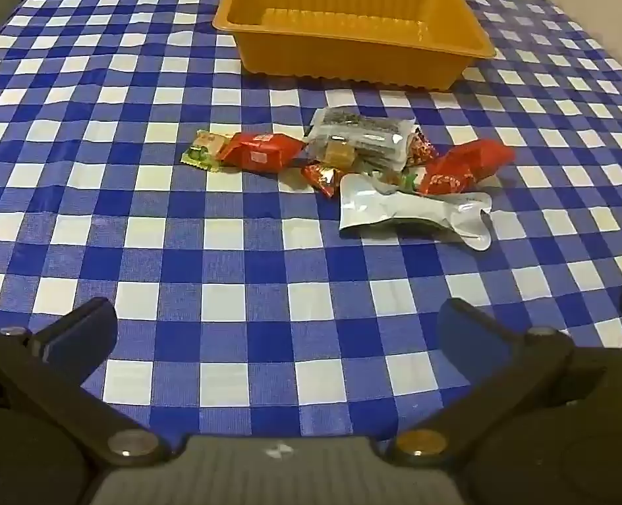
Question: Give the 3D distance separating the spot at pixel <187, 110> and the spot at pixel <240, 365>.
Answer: Close to 25.1 cm.

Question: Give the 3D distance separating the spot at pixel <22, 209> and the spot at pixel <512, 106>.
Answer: Close to 48.1 cm.

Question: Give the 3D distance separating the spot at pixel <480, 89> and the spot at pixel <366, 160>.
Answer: Close to 21.3 cm.

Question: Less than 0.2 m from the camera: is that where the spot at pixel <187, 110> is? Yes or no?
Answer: no

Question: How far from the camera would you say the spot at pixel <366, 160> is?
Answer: 37.7 cm from the camera.

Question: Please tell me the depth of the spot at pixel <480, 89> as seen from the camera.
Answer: It's about 49.5 cm away.

